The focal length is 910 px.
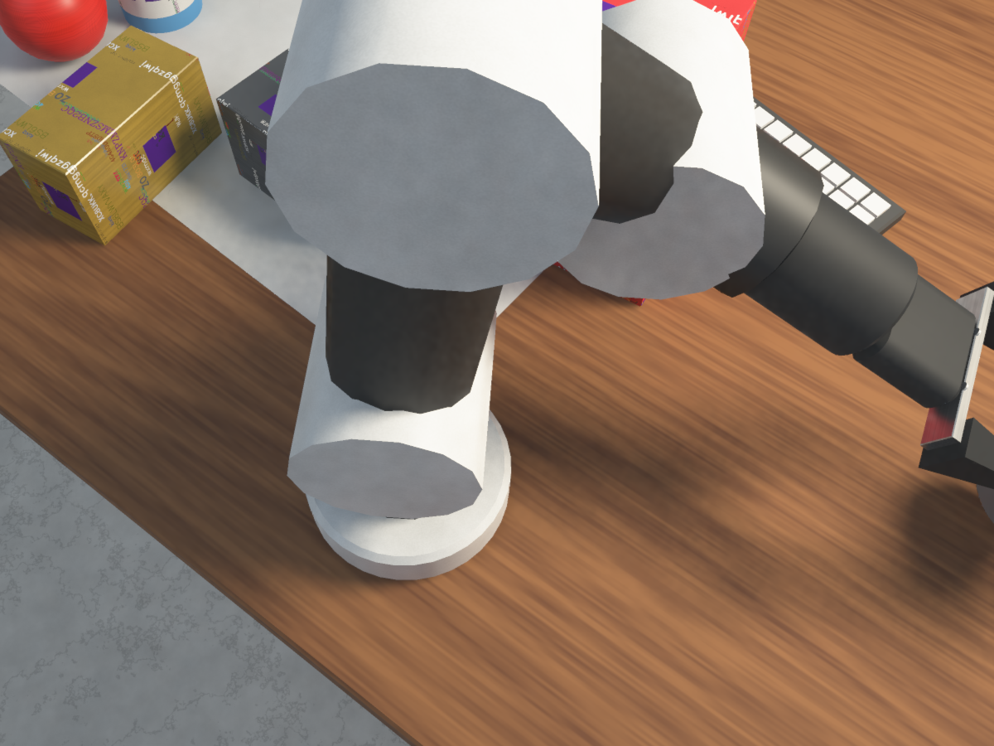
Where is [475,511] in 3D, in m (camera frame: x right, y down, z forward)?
(-0.013, 0.080, 0.529)

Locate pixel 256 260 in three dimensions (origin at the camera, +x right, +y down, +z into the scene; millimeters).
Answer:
(-173, -81, 656)

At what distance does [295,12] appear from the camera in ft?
2.591

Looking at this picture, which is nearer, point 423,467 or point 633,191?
point 633,191

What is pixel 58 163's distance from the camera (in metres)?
0.598

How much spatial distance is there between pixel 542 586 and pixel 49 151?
427 millimetres

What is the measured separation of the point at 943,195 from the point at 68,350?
651mm

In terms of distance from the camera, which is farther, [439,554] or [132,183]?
[132,183]

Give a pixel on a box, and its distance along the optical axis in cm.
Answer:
[113, 133], 61.5 cm

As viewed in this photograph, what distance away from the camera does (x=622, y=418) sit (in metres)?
0.601

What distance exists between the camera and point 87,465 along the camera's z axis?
0.574m

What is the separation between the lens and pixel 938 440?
448 mm

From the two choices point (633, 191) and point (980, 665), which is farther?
point (980, 665)

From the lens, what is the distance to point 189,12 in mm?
771

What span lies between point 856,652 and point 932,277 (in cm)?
29.1

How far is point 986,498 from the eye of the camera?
52.5cm

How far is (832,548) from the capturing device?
560 millimetres

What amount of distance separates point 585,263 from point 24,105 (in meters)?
1.951
